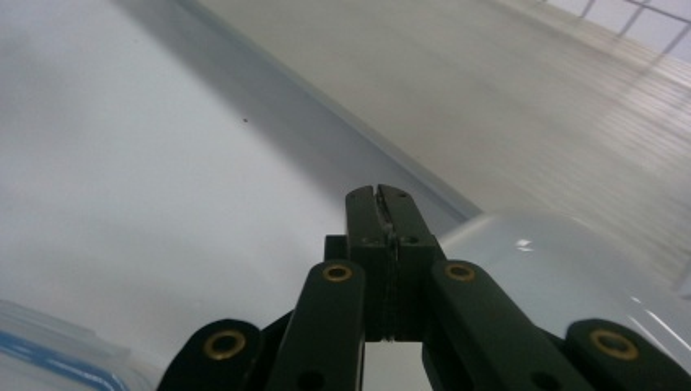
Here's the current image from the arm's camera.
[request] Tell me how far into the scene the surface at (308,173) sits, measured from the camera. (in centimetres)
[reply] 19.9
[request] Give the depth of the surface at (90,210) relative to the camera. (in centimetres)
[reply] 19.7
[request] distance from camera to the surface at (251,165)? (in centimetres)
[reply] 20.4
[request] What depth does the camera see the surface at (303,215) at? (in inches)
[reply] 7.4
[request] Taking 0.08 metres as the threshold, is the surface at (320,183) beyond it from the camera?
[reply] Yes
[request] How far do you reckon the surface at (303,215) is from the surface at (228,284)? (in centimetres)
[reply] 5.0
